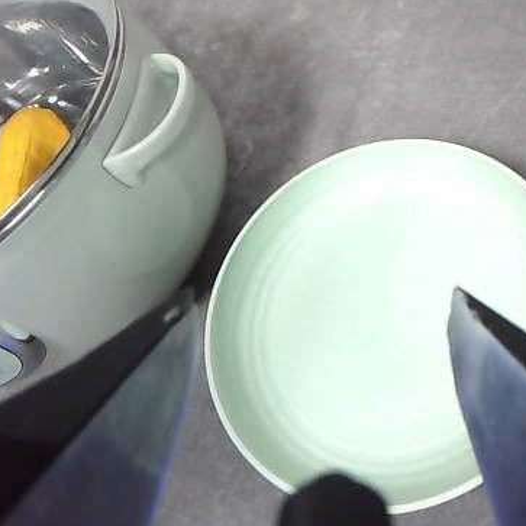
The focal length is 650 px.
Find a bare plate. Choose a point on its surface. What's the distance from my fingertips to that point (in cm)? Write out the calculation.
Where the fingertips would meet: pixel (324, 305), depth ~ 13.4 cm
Bare plate: pixel (394, 318), depth ~ 35.0 cm
Ahead = object depth - fingertip depth = 35.0 - 13.4 = 21.6 cm
Right of the fingertips ~ 3.8 cm
Down from the fingertips ~ 4.9 cm
Straight-line distance = sqrt(ahead**2 + right**2 + down**2) = sqrt(21.6**2 + 3.8**2 + 4.9**2) = 22.5 cm
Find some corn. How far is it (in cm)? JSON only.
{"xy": [25, 161], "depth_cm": 40.6}
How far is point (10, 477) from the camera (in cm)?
6.5
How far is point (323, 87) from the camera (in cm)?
46.5
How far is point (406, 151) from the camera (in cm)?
38.0
